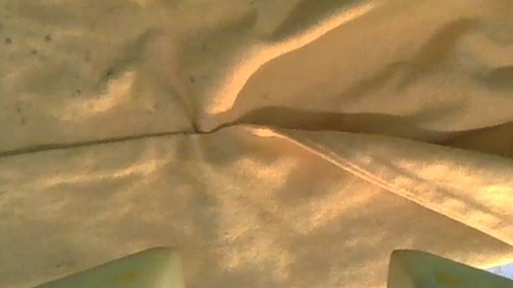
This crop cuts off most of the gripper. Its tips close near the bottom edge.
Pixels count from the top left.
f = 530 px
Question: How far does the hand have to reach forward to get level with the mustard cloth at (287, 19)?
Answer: around 5.8 in

